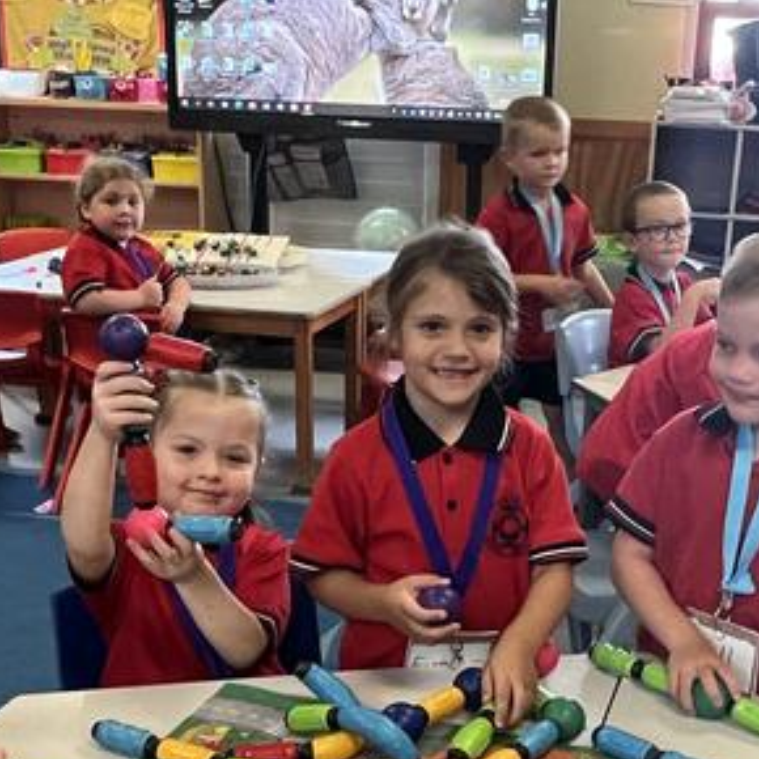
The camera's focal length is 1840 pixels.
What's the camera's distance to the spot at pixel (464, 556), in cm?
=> 232.0
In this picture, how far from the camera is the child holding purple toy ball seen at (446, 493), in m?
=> 2.319
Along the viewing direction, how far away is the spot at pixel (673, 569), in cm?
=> 234.2
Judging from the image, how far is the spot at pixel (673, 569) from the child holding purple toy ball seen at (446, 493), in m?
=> 0.306
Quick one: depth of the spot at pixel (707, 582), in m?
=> 2.308
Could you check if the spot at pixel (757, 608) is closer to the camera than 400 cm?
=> Yes.
